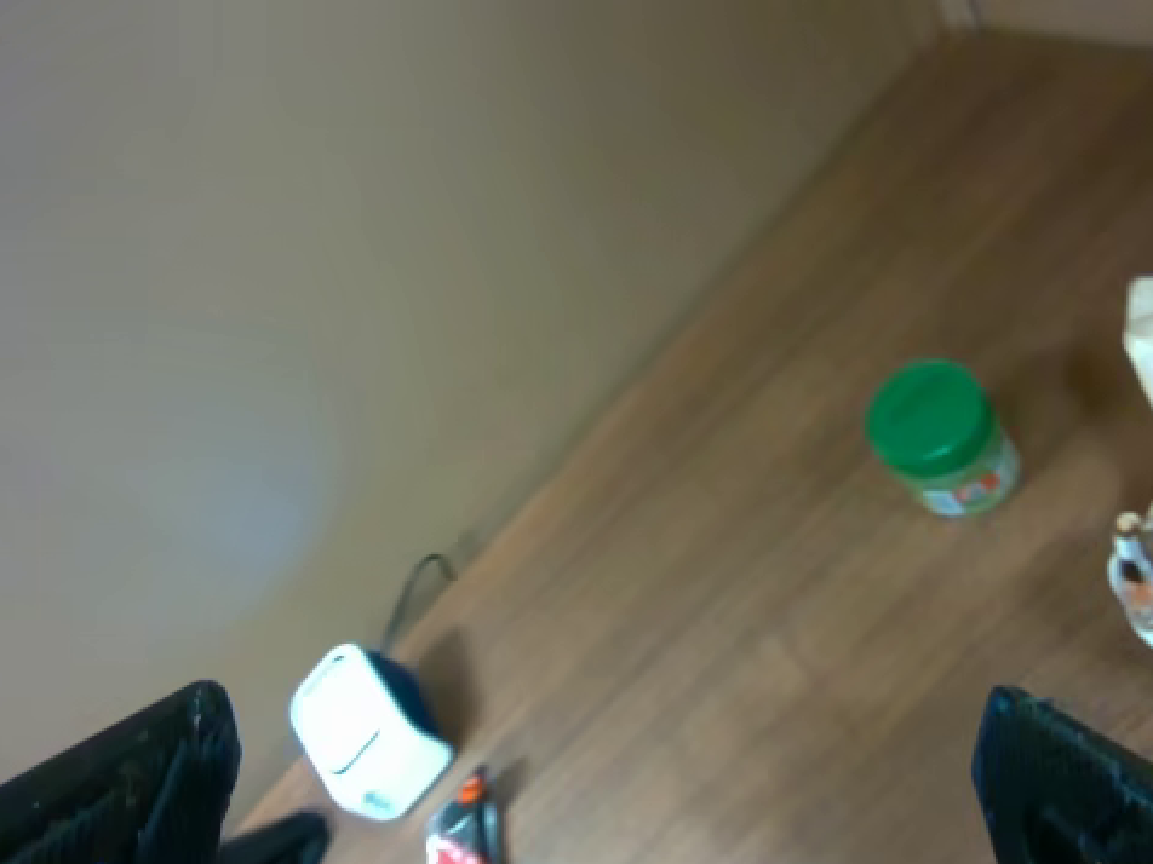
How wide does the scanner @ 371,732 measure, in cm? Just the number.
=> 10.3
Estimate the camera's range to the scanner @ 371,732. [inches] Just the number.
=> 25.1
